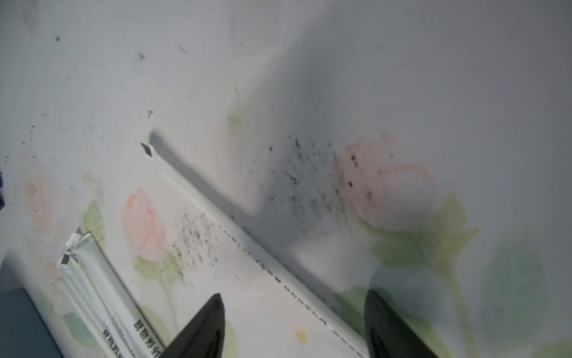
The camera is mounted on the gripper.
(1) From the tips of the fingers, how far is it to the single straw at (248,245)? Reply in plain English.
Solution: Roughly 3.6 cm.
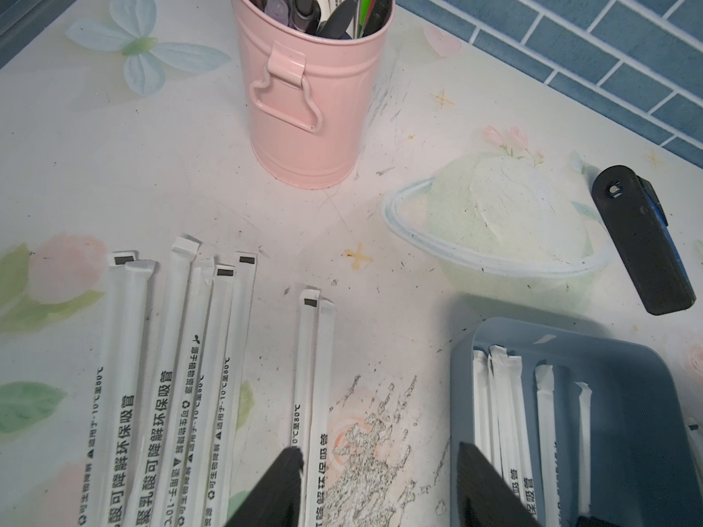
(2) From the tips of the fingers, how far is it to the stapler? Reply in plain English.
Solution: Roughly 37.2 cm.
